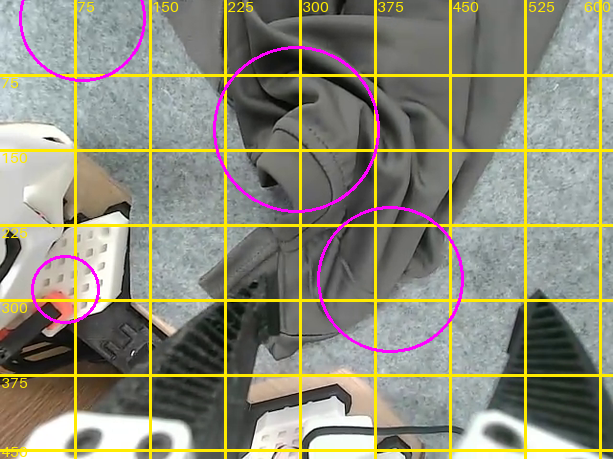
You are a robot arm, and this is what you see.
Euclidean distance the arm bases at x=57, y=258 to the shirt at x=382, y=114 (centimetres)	20.1
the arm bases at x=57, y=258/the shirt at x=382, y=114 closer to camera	shirt
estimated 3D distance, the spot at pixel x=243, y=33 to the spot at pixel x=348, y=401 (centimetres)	22.8
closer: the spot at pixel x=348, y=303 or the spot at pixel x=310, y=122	spot at pixel x=310, y=122
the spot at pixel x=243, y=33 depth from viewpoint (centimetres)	22.8
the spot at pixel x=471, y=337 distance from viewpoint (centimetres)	26.3
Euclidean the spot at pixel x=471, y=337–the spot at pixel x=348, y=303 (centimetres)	7.9
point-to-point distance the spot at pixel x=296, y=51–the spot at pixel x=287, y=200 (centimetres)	8.1
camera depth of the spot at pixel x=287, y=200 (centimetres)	25.4
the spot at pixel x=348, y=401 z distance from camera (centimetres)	28.1
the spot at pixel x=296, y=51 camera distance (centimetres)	21.7
